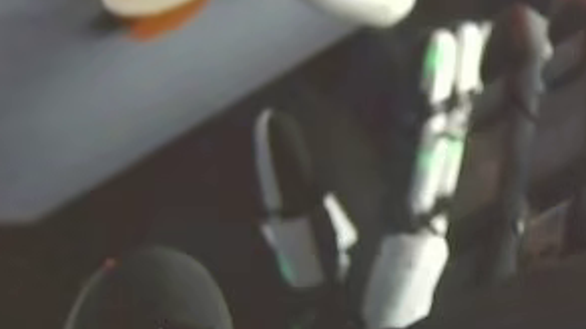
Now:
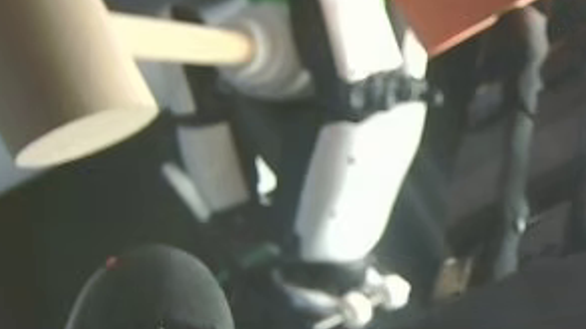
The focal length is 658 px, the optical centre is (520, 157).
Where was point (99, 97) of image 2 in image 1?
out of view
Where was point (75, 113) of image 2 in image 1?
out of view
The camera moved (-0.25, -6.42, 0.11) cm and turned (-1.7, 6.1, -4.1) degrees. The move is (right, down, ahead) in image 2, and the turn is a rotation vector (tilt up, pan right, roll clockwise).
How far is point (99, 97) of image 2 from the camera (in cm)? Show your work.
Match in image 1: out of view, so can't triangulate
Depth ~ 17.7 cm
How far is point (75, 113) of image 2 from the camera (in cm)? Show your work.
Match in image 1: out of view, so can't triangulate
Depth ~ 17.4 cm
